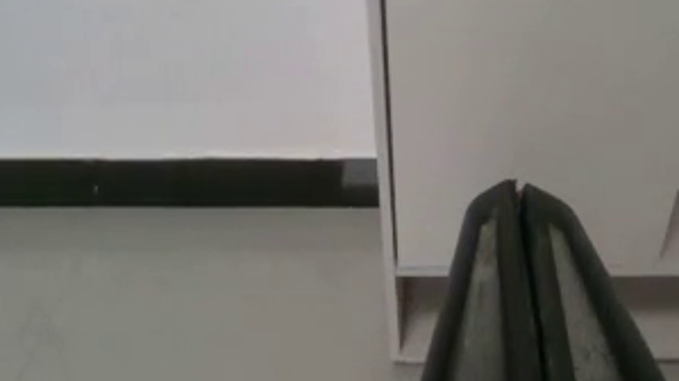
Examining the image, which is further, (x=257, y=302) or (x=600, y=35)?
(x=257, y=302)

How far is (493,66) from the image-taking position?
1.576 ft

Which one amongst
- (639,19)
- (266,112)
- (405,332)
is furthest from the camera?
(266,112)

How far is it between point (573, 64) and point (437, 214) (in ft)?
0.50

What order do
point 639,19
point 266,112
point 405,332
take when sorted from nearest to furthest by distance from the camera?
1. point 639,19
2. point 405,332
3. point 266,112

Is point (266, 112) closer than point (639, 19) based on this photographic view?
No

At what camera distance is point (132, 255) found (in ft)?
2.77

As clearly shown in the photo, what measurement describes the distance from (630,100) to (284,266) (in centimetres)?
43.0

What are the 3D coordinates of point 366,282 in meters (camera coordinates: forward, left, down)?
(0.783, -0.030, 0.096)

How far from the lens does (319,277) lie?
0.79 m

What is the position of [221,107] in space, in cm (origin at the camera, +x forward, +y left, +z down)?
(82.2, 12.0, -8.5)

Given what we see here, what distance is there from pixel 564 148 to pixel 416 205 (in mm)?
115

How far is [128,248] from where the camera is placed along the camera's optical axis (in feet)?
2.80

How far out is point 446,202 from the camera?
0.55 metres

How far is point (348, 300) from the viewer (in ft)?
2.51

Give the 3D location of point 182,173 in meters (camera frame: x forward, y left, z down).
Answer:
(0.871, 0.169, -0.017)

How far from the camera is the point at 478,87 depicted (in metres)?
0.49

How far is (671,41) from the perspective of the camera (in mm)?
461

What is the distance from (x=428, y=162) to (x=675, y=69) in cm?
17.8

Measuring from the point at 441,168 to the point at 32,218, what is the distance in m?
0.56

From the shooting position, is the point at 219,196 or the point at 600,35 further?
the point at 219,196

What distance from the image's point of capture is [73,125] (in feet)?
2.81

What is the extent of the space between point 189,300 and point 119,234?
0.14 m
